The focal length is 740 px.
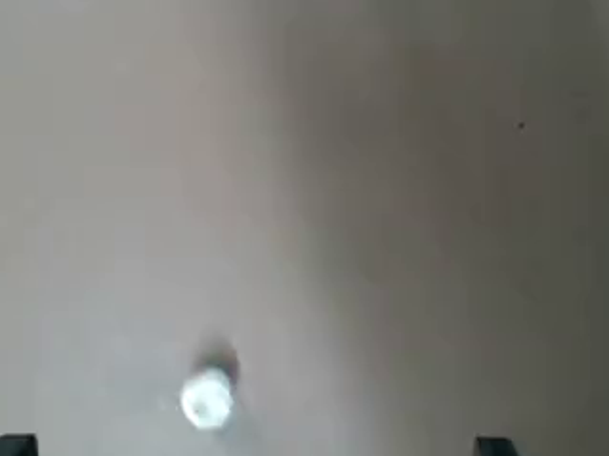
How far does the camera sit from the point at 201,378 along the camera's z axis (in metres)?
0.537

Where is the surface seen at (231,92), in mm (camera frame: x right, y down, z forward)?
(-55, -104, 564)

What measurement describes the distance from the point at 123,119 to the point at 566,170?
0.345 m

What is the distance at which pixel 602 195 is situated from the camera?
22.95 inches

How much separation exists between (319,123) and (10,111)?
0.767ft

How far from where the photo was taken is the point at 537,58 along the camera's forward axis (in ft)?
1.893

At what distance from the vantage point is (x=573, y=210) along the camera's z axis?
582mm

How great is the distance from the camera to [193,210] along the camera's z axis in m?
0.564

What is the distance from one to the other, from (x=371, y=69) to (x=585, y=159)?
0.600 feet

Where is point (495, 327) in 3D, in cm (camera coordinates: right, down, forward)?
(14.9, 7.7, 58.0)

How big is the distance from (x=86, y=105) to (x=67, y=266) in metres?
0.122

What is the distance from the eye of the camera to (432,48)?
0.572 m

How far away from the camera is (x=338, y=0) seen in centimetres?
56.7

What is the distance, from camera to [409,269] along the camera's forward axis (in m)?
0.575

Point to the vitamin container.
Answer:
(205, 397)
